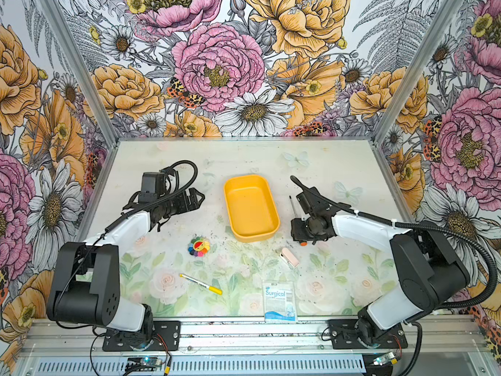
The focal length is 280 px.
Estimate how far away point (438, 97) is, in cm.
91.8
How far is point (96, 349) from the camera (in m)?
0.739
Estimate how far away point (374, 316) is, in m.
0.642
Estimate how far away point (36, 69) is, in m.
0.796
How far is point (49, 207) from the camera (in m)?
0.851
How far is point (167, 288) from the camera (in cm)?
84.1
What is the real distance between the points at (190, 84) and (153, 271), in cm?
68.1
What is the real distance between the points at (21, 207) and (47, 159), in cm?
16.7
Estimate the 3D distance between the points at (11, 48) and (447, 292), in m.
1.074
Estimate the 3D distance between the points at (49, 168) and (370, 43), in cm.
112.3
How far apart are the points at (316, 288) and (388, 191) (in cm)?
50.0
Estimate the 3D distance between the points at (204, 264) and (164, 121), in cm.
63.3
